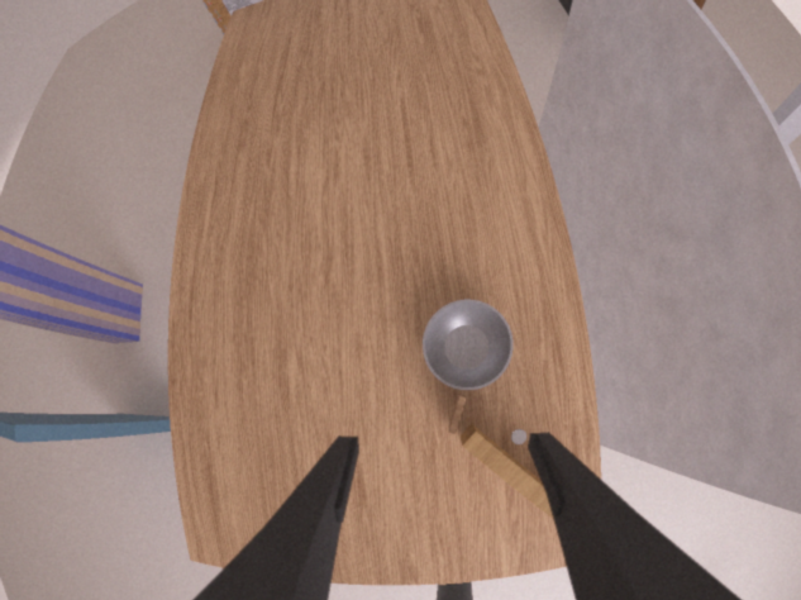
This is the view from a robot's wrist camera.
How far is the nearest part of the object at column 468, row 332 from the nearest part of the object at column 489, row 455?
4.3 cm

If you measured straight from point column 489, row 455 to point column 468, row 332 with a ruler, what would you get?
16.1 cm

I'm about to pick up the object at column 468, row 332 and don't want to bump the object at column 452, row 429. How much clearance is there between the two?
0.6 cm

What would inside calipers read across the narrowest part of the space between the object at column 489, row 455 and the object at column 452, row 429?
1.2 cm

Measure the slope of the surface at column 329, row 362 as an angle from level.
0°

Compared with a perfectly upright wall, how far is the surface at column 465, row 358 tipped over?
90°

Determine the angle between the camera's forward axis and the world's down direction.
15°

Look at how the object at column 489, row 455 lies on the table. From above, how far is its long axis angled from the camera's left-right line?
42°

